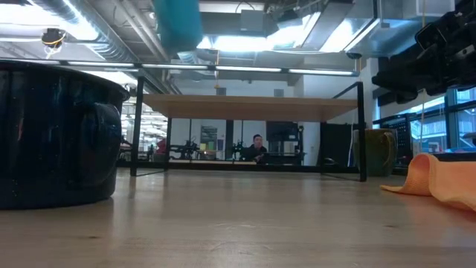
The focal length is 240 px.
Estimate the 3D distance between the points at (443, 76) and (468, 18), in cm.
9.2
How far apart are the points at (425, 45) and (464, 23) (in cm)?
6.0
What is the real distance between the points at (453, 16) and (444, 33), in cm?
2.4
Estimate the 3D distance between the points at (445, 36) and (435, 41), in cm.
1.9
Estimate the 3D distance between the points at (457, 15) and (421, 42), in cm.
6.1
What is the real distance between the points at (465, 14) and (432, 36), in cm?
4.4
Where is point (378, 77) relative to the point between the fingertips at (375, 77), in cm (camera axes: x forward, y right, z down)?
-1.2, -0.2, 0.3
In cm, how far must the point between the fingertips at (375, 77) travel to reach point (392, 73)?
2.4
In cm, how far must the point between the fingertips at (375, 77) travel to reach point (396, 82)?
3.0
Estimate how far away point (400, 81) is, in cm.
36.2
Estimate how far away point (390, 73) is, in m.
0.368
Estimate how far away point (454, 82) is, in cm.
35.1
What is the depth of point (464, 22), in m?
0.340
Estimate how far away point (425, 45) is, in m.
0.398
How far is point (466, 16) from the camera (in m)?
0.341
